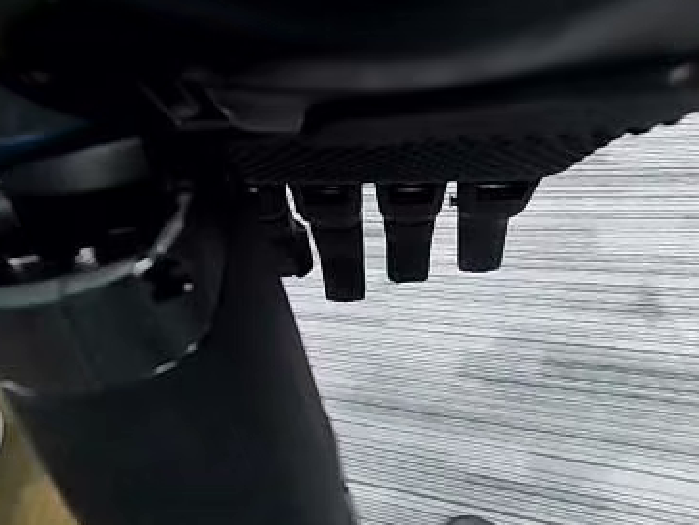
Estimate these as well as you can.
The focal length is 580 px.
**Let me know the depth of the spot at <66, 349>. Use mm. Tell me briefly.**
The estimated depth of the spot at <66, 349> from the camera is 62 millimetres.

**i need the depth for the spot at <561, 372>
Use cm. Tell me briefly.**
The spot at <561, 372> has a depth from the camera of 60.2 centimetres.

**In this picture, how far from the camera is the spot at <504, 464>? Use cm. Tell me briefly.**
Along the camera's viewing axis, the spot at <504, 464> is 57.5 centimetres out.

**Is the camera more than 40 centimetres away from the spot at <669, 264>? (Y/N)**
Y.

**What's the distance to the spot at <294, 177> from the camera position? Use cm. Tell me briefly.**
In camera coordinates, the spot at <294, 177> has a depth of 7.5 centimetres.

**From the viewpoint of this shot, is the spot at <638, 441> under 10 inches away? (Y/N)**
N.

